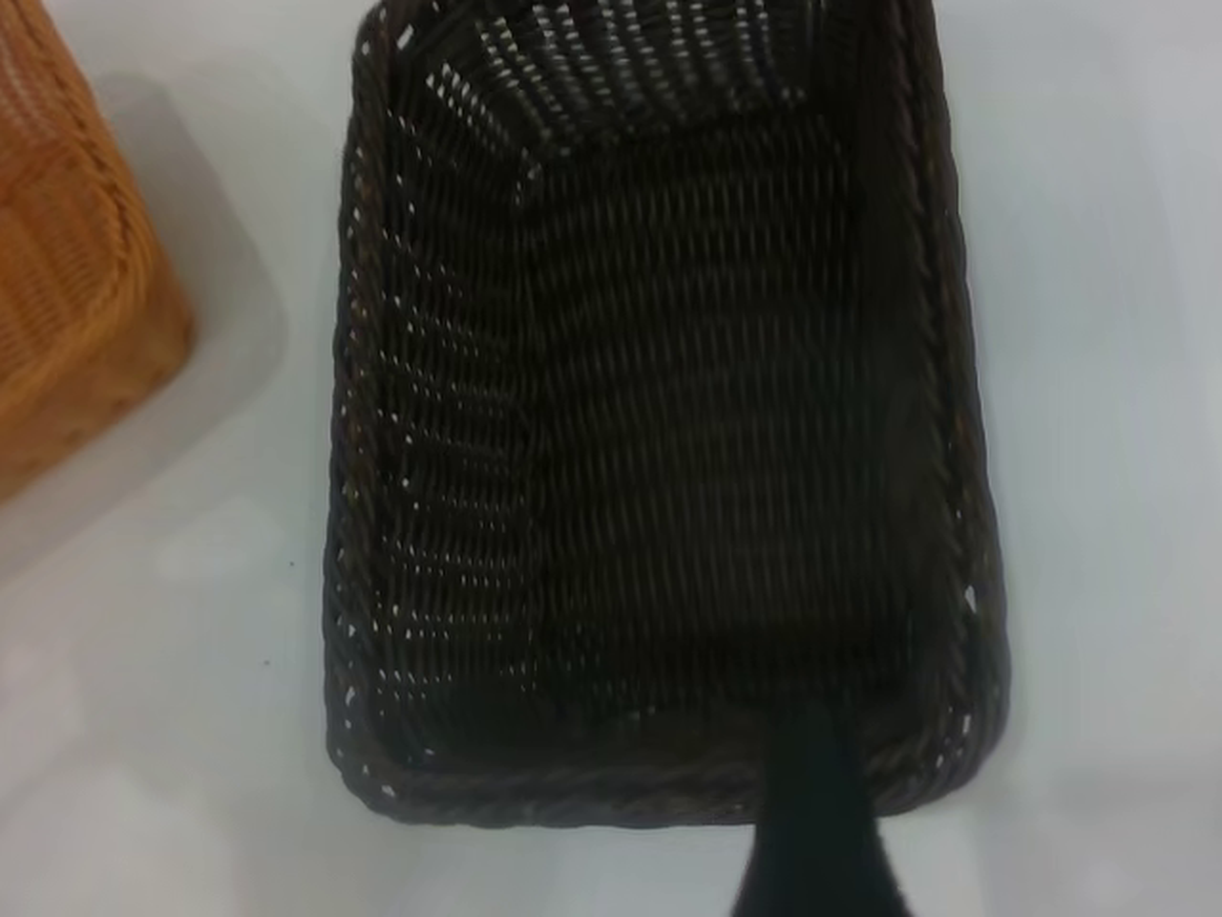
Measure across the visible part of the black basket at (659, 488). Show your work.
Physical size ≈ 19.0 cm
Opposite edges: (335, 413), (978, 413)
Size in the image = 978 − 335 = 643 px
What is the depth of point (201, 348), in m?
0.49
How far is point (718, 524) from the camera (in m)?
0.40
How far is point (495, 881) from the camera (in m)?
0.40
